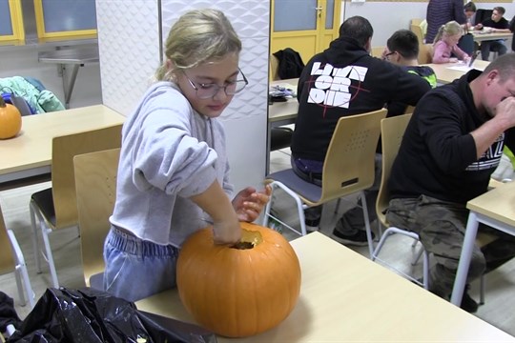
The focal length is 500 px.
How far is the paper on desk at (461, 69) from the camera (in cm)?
443.4
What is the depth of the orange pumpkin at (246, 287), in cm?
104.2
